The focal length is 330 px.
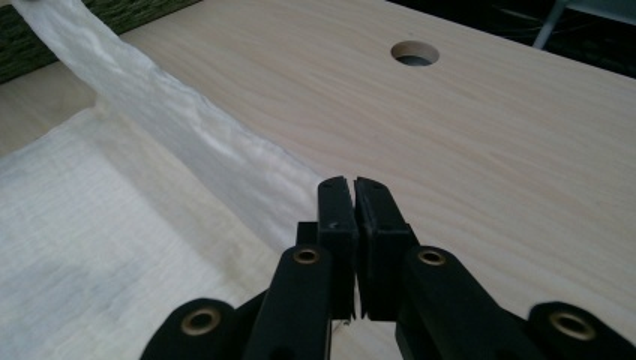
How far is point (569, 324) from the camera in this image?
54 millimetres

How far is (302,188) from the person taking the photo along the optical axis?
5.75 inches

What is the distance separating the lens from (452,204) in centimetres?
22.0

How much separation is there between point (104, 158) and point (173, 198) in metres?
0.08

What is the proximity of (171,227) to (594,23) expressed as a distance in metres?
2.04

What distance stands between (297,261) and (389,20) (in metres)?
0.38

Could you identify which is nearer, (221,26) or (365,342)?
(365,342)

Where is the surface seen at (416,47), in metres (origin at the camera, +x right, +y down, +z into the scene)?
(0.106, -0.143, 0.350)

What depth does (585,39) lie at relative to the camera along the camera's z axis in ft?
4.84

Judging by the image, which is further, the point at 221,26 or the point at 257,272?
the point at 221,26

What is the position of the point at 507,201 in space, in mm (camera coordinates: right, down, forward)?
(128, 15, 219)

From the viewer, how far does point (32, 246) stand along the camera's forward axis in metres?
0.21

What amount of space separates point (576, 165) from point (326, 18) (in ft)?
0.96

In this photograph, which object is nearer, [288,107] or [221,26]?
[288,107]

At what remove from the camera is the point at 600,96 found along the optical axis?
11.00 inches

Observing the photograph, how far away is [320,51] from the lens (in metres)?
0.34

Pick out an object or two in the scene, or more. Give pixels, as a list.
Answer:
- cloth [186, 135]

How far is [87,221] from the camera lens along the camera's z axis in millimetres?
223
